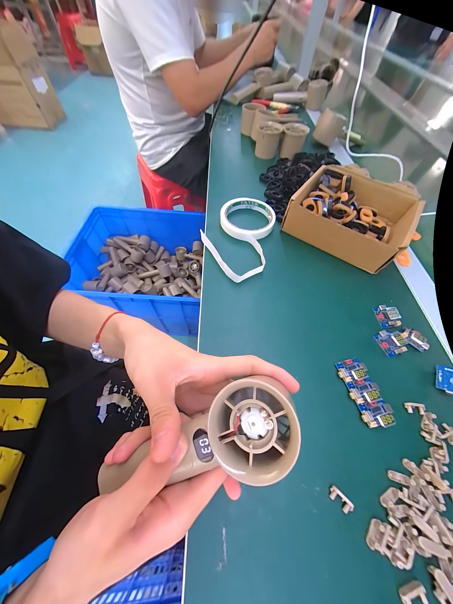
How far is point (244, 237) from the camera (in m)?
0.319
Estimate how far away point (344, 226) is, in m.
0.305
